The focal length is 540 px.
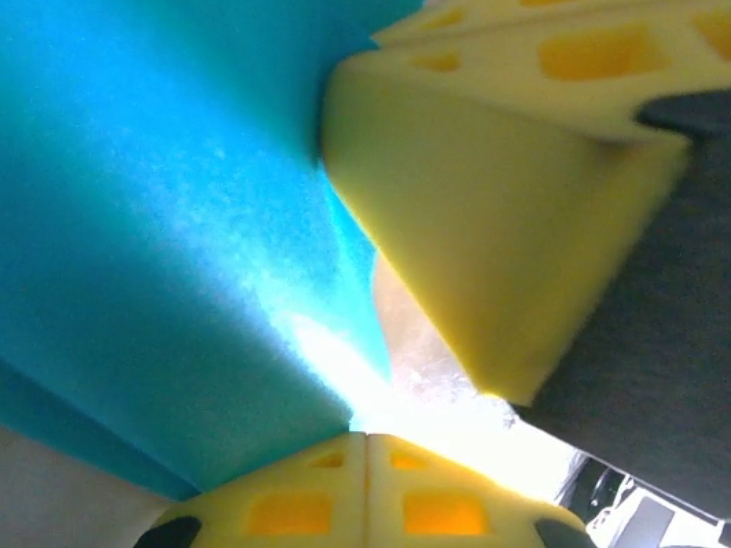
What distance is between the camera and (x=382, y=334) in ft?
0.319

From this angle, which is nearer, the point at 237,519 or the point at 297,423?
the point at 237,519

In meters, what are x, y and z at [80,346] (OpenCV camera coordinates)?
(-0.028, 0.007, 0.053)

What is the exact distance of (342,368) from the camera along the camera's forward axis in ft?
0.293

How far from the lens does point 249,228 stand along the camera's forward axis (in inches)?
2.42

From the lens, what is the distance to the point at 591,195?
0.039 meters

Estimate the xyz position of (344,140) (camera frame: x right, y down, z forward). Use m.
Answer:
(-0.002, -0.015, 0.061)

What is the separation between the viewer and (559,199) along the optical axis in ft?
0.135

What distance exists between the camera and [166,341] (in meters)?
0.061

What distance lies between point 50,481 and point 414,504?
1.72 inches

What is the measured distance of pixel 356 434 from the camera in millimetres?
90

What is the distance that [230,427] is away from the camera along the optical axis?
0.075 meters

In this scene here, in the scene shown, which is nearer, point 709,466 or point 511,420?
point 709,466

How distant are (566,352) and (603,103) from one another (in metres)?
0.022

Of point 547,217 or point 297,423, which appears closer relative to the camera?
point 547,217

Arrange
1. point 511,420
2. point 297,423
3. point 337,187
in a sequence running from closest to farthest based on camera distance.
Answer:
point 337,187 → point 297,423 → point 511,420

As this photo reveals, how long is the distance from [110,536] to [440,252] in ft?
0.178

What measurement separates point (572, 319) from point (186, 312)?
4.1 cm

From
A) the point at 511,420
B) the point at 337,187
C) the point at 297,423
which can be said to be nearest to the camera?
the point at 337,187

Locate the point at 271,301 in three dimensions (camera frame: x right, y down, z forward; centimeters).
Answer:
(-1.2, 0.3, 6.9)

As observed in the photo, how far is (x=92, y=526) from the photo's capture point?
0.064m

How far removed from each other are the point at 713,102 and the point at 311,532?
67 millimetres
